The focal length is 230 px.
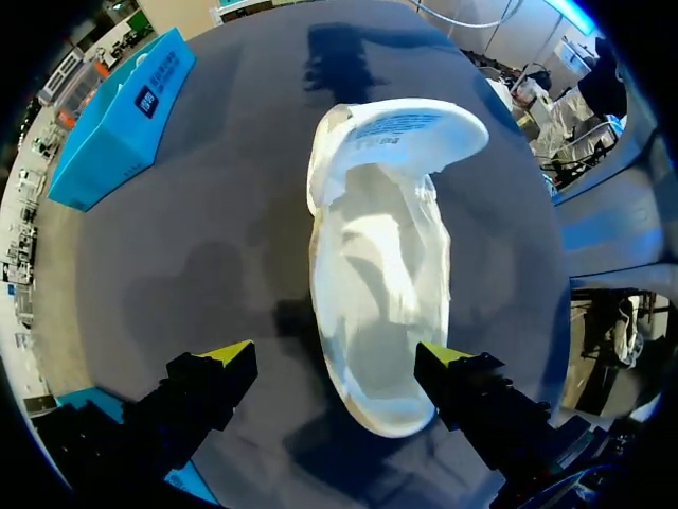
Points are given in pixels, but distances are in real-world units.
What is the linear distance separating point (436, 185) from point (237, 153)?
25.2cm

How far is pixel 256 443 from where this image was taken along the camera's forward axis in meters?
0.19

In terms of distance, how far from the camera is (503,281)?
8.46 inches

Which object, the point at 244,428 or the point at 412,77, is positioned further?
the point at 412,77

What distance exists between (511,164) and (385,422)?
1.171 feet

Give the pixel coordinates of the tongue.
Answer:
[396,128]

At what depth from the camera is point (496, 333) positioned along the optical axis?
0.21 metres

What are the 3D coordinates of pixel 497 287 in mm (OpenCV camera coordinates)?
(189, 33, 214)

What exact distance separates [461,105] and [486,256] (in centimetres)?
24.6

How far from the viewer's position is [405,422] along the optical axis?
9.3 cm

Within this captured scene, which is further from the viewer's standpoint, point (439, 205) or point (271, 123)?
point (271, 123)

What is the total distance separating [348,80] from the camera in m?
0.26

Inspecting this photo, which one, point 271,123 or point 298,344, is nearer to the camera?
point 298,344

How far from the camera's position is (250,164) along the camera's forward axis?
0.802 feet

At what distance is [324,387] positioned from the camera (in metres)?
0.21

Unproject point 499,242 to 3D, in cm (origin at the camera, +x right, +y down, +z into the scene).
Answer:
(19.9, -2.1, 22.2)

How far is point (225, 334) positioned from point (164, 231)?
164mm

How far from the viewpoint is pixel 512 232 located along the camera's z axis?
22.3 cm
